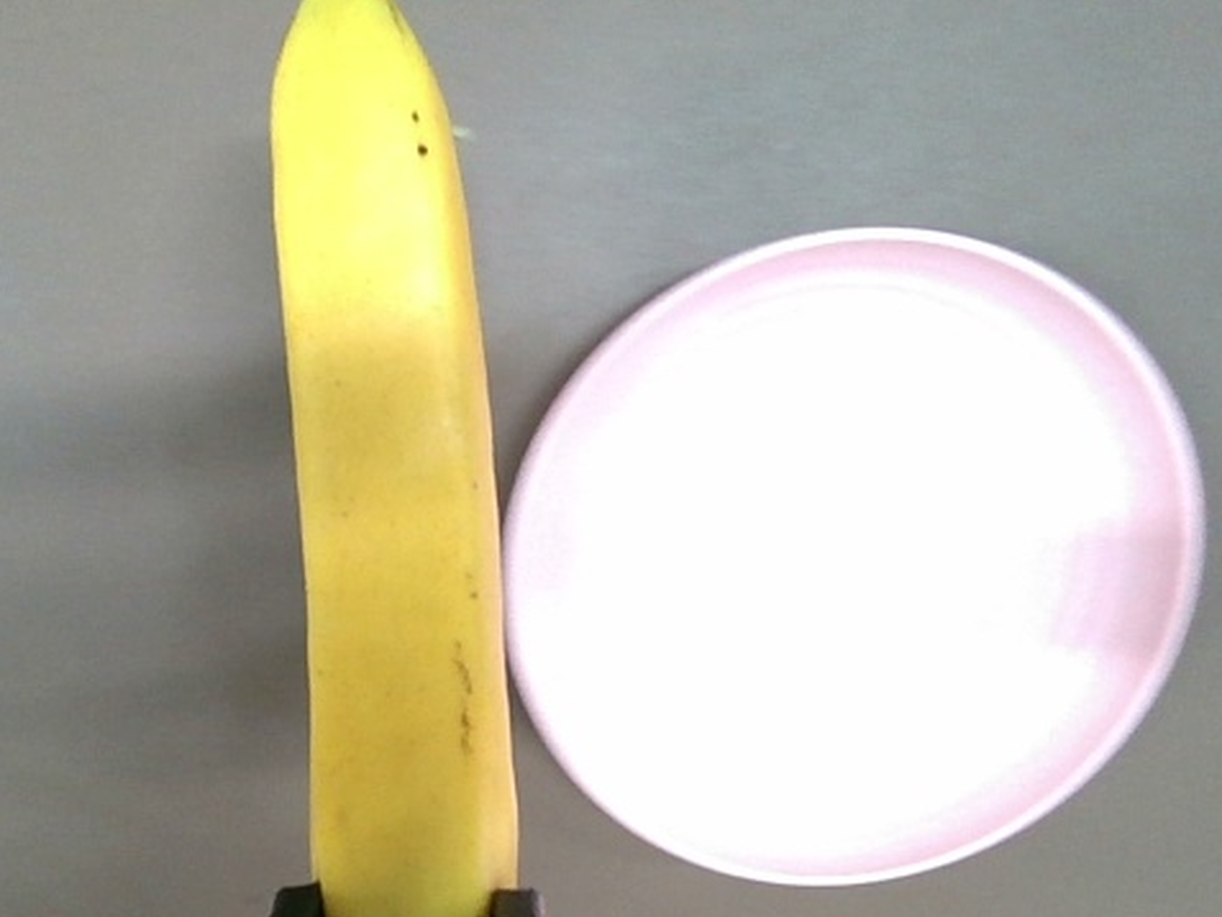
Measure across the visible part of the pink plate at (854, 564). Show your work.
Real size ≈ 19.6 cm
Edges: (854, 231), (854, 879)
Apparent size = 879 − 231 = 648 px
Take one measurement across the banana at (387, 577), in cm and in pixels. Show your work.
Real size ≈ 2.8 cm
Edges: (306, 582), (498, 571)
Apparent size = √((498 − 306)² + (582 − 571)²) = 192 px
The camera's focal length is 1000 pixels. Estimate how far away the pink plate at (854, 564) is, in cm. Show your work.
Distance = focal length × real size ÷ apparent size = 1000 × 19.6 ÷ 648 = 30.2 cm
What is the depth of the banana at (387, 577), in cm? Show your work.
Distance = focal length × real size ÷ apparent size = 1000 × 2.8 ÷ 192 = 14.6 cm
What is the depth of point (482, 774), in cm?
14.0
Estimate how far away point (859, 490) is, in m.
0.293
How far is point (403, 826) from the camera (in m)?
0.139
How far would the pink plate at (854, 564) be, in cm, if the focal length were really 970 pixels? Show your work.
Distance = focal length × real size ÷ apparent size = 970 × 19.6 ÷ 648 = 29.3 cm
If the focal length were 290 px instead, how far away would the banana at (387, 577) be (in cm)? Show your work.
Distance = focal length × real size ÷ apparent size = 290 × 2.8 ÷ 192 = 4.2 cm
